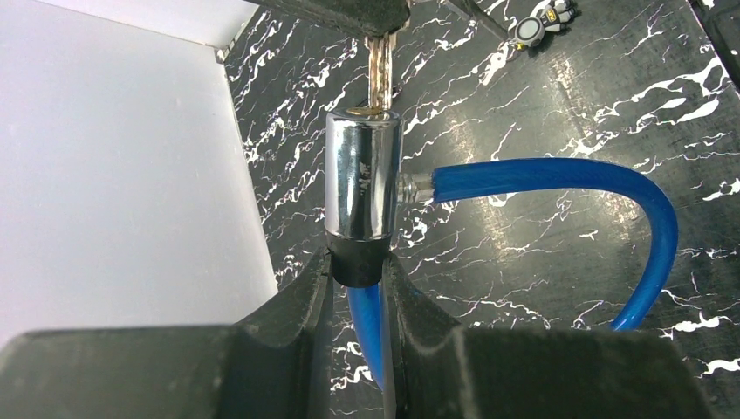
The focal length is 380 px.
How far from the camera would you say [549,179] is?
0.467ft

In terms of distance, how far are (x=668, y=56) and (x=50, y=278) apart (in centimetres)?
78.6

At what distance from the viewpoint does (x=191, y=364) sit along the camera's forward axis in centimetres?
3.2

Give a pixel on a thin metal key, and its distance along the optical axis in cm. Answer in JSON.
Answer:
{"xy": [380, 73], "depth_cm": 11.9}

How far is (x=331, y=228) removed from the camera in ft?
0.41

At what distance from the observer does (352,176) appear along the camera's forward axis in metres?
0.11

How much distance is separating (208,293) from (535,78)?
0.62 meters

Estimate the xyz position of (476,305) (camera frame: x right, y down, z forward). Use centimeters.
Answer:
(13.4, 10.8, 44.4)

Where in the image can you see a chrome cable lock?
(362, 175)

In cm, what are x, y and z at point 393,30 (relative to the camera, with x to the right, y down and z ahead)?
(1.0, -5.7, 11.8)

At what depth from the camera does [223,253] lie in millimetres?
738

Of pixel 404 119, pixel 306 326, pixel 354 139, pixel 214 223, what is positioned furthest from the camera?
pixel 214 223

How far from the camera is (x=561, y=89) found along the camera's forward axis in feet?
1.20

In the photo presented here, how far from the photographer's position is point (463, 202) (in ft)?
1.47

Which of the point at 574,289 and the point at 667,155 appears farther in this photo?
the point at 574,289

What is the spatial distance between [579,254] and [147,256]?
0.65 meters

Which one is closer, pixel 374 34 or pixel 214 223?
pixel 374 34

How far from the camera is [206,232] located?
0.73 m

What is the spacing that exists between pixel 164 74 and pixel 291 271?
0.49m
